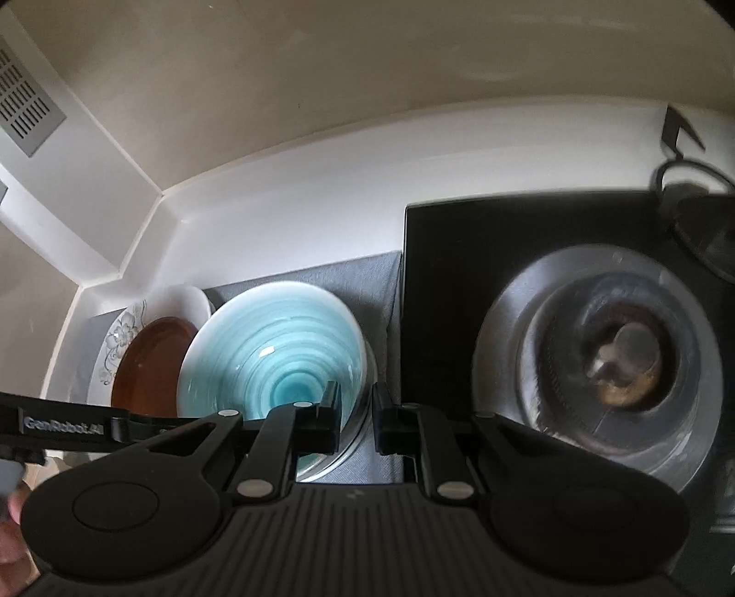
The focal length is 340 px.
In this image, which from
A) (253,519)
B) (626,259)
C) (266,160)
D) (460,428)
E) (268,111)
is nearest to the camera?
(253,519)

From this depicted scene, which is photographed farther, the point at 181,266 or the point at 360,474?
the point at 181,266

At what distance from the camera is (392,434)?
0.10 metres

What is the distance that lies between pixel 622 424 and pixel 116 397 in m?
0.45

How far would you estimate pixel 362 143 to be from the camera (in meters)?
0.35

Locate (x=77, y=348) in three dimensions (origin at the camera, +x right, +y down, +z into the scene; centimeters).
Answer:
(-44.2, 6.4, 40.8)

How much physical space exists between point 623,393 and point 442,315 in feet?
0.47

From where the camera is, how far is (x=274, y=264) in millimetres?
346

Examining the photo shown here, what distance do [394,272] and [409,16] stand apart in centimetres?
23.9

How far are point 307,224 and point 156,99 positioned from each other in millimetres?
252

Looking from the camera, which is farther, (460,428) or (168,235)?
(168,235)

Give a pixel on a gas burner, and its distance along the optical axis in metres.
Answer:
[619, 362], 0.153 metres

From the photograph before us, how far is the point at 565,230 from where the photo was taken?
0.25 m

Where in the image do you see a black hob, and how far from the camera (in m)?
[440, 285], 0.267 m

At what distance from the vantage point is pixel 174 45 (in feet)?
0.80

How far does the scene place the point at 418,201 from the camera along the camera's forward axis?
0.32 m

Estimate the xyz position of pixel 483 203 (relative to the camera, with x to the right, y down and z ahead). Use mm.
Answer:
(116, -96, 292)

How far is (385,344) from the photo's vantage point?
25.0cm

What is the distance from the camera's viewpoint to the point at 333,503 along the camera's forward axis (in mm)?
54
